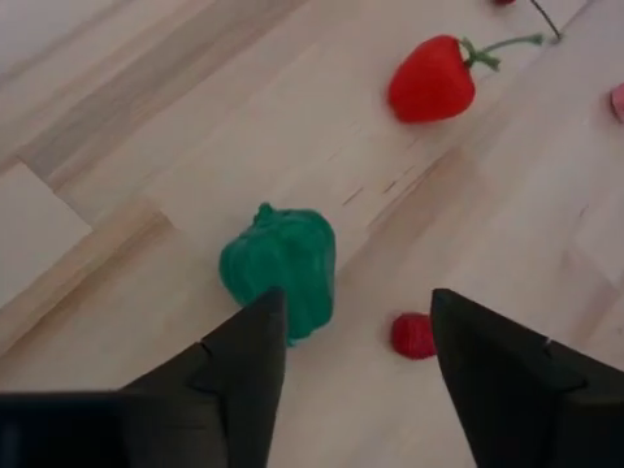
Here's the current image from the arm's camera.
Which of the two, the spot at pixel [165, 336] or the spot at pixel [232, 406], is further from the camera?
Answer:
The spot at pixel [165, 336].
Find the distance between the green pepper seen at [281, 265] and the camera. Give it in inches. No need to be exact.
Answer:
6 in.
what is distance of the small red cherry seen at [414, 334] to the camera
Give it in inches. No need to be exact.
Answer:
8 in.
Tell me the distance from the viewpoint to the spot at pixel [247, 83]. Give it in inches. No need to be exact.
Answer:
8 in.
